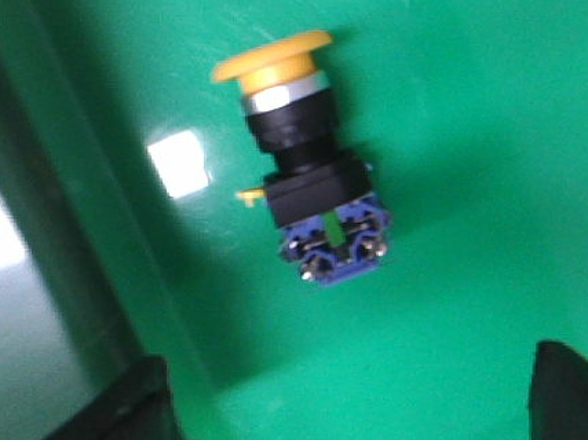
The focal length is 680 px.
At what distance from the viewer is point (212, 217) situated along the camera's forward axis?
9.58 inches

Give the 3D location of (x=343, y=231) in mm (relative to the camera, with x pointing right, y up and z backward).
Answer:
(16, -4, -214)

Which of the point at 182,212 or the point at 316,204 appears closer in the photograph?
the point at 316,204

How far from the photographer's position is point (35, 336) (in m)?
0.179

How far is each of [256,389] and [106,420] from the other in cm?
16.4

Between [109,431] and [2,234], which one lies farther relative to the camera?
[2,234]

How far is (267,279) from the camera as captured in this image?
247mm

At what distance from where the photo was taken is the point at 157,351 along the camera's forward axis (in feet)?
0.749

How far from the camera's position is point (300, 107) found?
207 millimetres

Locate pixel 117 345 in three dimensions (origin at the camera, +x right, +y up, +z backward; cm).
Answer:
(-4.7, -3.4, -18.7)

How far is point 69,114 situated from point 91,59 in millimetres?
22

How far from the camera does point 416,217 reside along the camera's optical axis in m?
0.244

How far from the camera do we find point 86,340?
0.181m

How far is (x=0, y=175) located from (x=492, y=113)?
0.523 feet

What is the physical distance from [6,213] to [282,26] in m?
0.112

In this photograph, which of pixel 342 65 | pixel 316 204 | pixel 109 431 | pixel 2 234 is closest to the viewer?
pixel 109 431

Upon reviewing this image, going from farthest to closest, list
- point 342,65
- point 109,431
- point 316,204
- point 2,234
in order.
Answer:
point 342,65
point 316,204
point 2,234
point 109,431

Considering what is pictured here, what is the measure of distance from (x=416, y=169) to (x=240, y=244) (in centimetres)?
6.9

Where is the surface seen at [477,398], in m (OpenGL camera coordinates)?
(0.070, -0.068, -0.254)

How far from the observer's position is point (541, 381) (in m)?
0.105

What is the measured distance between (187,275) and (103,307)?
5.9cm

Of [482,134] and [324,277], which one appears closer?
[324,277]

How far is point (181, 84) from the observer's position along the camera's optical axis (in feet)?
0.780
